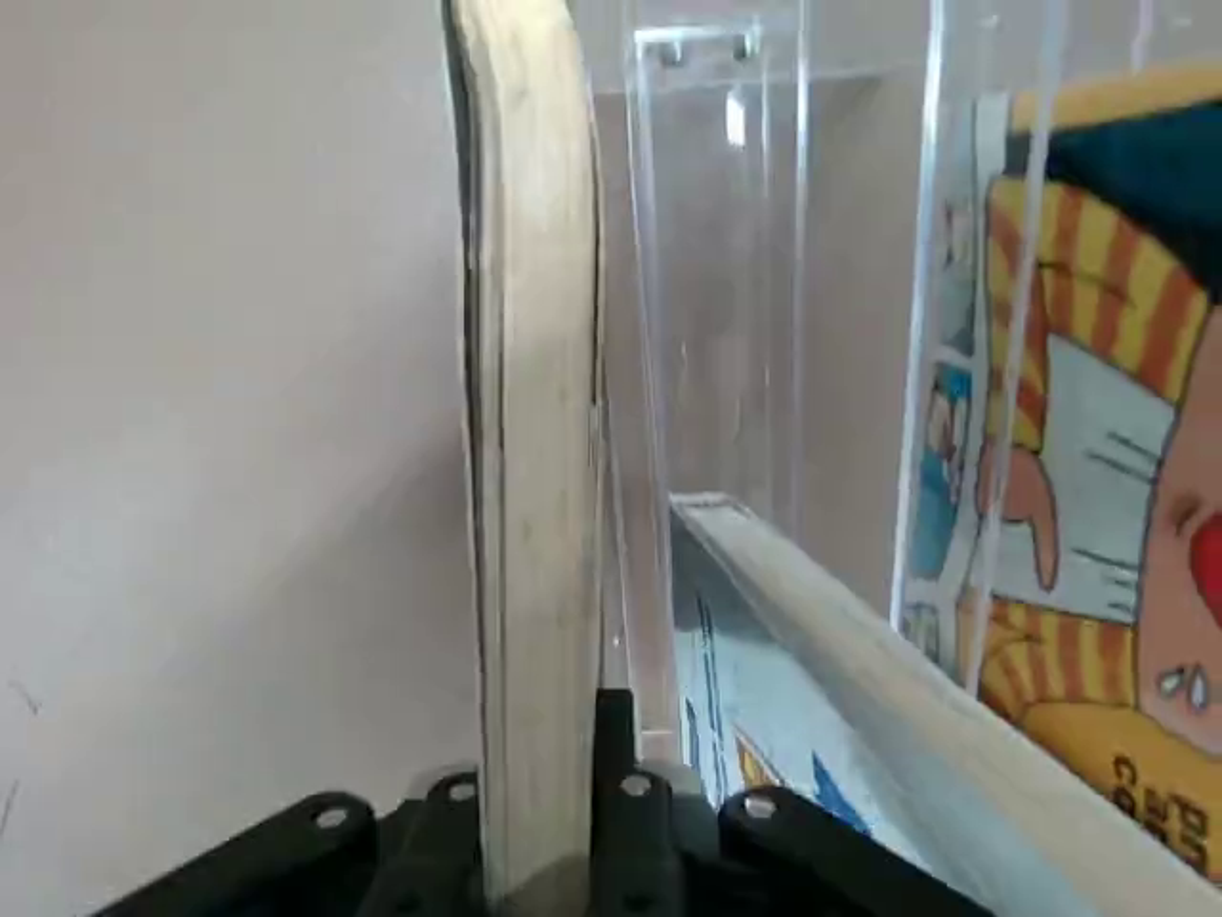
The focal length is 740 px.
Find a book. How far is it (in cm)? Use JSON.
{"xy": [533, 497], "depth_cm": 8.2}
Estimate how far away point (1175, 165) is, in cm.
9.8
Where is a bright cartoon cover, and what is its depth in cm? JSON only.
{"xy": [1089, 459], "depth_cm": 11.9}
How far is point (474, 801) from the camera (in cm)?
10.8
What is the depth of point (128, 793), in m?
0.39
